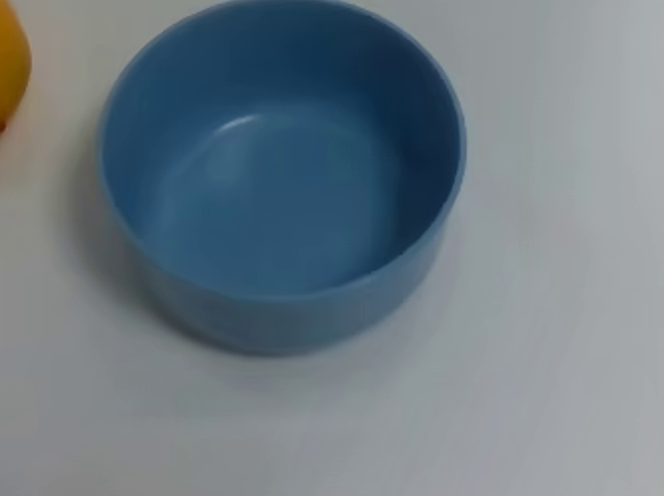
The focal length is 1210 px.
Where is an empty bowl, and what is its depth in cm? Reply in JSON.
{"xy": [282, 168], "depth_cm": 43.1}
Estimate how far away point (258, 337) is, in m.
0.371
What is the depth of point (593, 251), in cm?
42.6
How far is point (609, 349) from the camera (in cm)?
40.3
